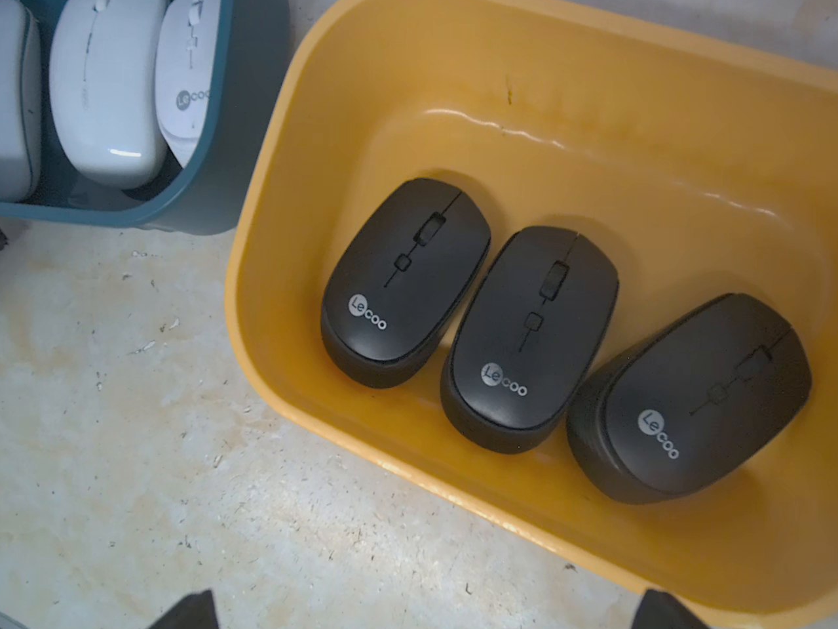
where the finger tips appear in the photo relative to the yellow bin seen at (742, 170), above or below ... below
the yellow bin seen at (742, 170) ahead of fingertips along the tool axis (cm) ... 12.7
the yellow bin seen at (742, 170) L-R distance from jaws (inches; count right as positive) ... +4.9
